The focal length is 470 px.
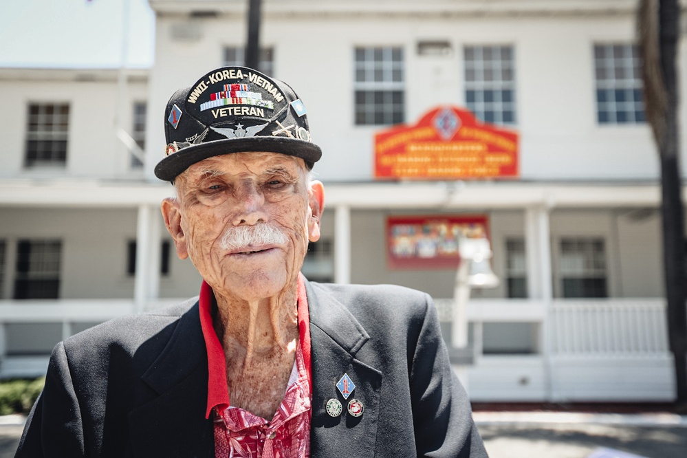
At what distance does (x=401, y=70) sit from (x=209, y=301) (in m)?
10.1

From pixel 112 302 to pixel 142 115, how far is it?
529cm

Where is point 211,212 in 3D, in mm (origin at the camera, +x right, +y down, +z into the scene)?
(-380, -46, 1357)

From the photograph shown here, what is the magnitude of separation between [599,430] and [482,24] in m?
8.46

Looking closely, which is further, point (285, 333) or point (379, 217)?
point (379, 217)

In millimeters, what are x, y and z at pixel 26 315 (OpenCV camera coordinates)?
(-6349, 1742, 9453)

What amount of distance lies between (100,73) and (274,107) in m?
12.6

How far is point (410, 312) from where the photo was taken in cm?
159

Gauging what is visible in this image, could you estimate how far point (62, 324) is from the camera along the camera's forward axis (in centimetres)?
1188

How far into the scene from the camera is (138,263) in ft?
30.6

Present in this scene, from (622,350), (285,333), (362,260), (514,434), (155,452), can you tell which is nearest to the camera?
(155,452)

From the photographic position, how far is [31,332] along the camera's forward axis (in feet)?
39.5

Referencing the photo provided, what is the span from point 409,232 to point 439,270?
2.35 metres

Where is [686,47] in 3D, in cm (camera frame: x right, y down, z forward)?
(780, -413, 1073)

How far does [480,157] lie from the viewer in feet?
30.8

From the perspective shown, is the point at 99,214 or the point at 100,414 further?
the point at 99,214

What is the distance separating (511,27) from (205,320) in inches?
439

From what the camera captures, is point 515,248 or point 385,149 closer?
point 385,149

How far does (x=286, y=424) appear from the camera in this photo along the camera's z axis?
137 cm

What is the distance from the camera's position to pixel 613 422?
7500 millimetres

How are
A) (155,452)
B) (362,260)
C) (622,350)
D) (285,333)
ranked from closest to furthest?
(155,452), (285,333), (622,350), (362,260)

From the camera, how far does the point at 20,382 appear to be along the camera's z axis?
777 cm

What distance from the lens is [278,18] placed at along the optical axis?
418 inches
